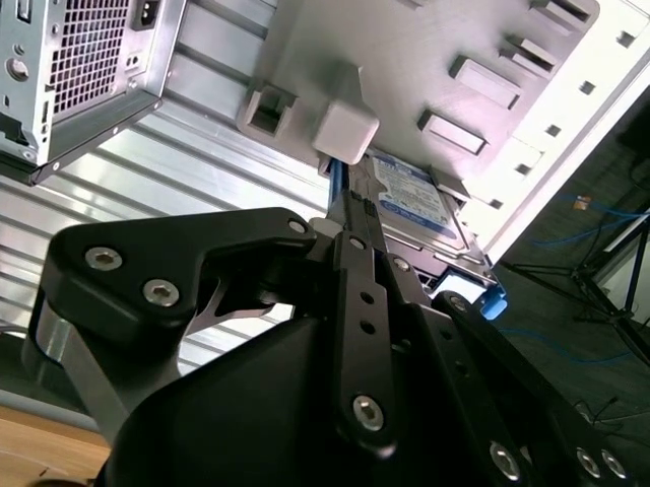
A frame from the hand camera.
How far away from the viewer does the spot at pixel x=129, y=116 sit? The spot at pixel x=129, y=116 appears at a camera distance of 28.8 centimeters.
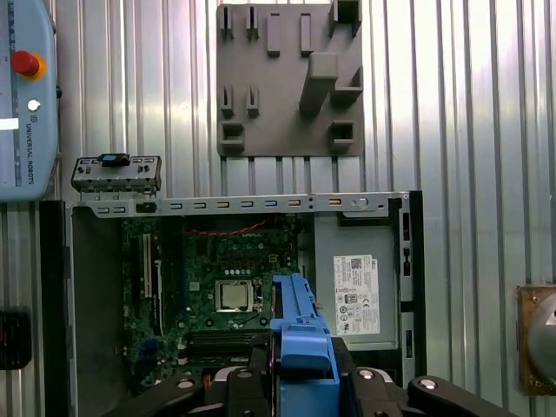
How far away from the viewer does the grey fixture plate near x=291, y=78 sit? The grey fixture plate near x=291, y=78 appears at a camera distance of 48.3 centimeters.
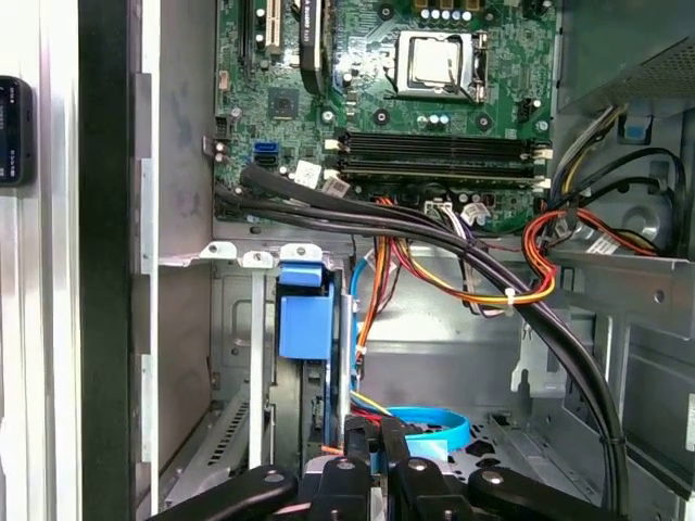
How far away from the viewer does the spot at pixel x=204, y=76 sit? The spot at pixel x=204, y=76 appears at a camera distance of 29.1 centimeters.
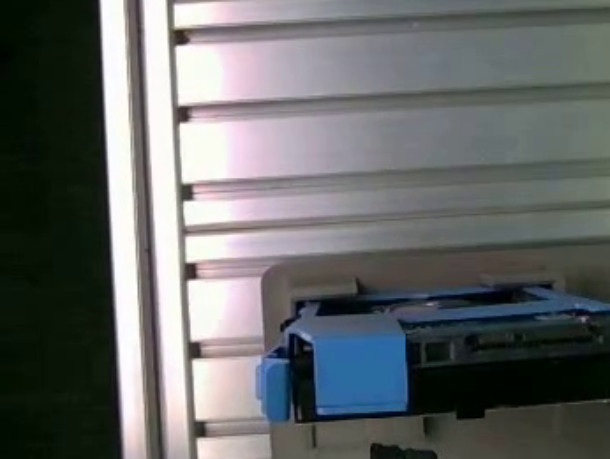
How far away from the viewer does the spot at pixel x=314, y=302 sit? The spot at pixel x=314, y=302 appears at a camera distance of 31.1 centimeters.
